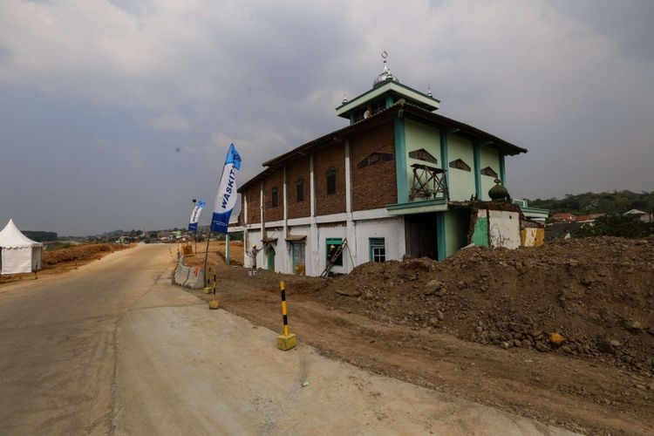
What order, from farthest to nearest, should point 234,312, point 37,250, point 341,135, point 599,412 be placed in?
point 37,250 → point 341,135 → point 234,312 → point 599,412

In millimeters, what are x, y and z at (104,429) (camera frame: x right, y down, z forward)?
(-2437, 2313, 3248)

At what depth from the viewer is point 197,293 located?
11.9m

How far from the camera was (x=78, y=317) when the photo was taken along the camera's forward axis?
828 cm

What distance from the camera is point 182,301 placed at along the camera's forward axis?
1026cm

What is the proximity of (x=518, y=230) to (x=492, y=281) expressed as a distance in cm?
737

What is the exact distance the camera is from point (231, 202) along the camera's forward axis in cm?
1088

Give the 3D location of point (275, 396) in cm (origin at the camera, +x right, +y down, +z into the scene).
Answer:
(-67, 234, 389)

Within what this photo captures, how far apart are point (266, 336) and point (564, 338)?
566 cm

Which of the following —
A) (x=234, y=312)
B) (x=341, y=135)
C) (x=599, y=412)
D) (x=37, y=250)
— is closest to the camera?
(x=599, y=412)

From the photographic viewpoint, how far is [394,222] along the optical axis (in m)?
12.7

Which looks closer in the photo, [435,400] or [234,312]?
[435,400]

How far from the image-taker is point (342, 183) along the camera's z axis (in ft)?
50.5

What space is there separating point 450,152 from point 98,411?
15358 mm

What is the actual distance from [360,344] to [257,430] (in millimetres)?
3061

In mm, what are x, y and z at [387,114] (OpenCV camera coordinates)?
(2607, -4445, 12773)

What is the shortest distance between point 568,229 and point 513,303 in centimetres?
4530

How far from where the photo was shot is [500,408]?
11.5ft

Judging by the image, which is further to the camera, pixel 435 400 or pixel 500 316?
pixel 500 316

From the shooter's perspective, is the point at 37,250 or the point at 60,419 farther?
the point at 37,250

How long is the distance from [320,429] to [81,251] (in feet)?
142

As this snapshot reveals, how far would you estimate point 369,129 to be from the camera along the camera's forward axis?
46.4ft

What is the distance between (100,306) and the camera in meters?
9.75
